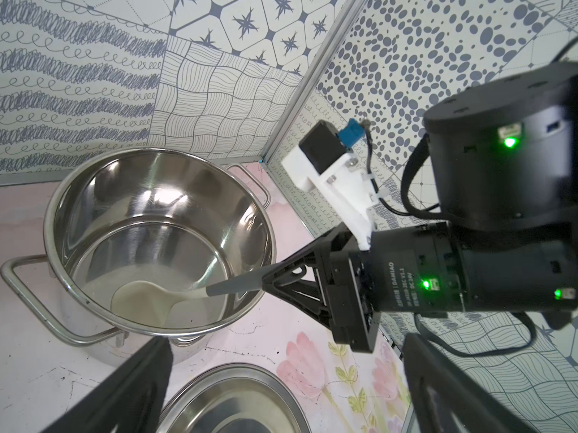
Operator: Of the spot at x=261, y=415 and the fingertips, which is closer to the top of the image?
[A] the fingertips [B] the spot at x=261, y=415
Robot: [A]
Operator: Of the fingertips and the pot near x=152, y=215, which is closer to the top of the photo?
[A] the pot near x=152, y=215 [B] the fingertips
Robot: [A]
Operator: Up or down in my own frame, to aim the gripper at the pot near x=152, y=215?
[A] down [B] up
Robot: [A]
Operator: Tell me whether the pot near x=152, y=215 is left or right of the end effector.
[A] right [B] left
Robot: [B]
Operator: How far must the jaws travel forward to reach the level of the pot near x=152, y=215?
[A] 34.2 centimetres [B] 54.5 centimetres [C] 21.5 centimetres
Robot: [A]
